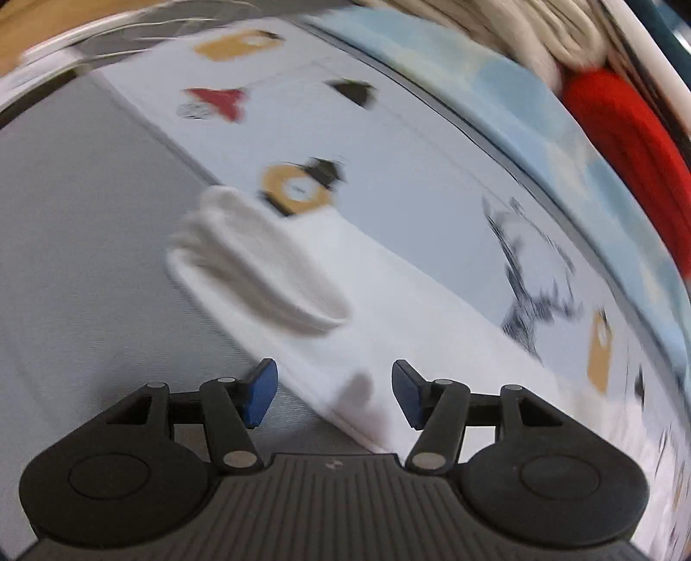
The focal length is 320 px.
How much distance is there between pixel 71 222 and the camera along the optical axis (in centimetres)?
18.1

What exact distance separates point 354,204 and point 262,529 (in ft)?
0.824

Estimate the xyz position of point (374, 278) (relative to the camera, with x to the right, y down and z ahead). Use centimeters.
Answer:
(2.7, -0.8, 24.0)

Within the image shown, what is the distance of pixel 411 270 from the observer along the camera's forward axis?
25.4cm

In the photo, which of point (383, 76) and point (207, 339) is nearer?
point (207, 339)

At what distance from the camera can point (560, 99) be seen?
450 mm

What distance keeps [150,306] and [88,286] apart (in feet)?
0.168

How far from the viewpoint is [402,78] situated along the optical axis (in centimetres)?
40.7

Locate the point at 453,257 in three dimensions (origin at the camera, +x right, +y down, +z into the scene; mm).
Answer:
(104, -28, 275)

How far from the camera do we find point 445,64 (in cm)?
44.7

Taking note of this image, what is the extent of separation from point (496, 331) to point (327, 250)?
0.532ft

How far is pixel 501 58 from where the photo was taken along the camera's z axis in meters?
0.421

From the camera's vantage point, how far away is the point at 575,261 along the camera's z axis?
357 millimetres

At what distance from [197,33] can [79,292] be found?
41.2 cm

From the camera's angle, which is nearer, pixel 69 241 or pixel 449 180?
pixel 69 241

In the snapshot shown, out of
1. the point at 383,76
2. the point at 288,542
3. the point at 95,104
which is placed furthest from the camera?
the point at 383,76

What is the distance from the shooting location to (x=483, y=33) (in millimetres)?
434

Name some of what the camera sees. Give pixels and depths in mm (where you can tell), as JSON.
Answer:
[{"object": "white sleeve", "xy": [259, 267]}, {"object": "printed sheet", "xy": [388, 143], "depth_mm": 318}]
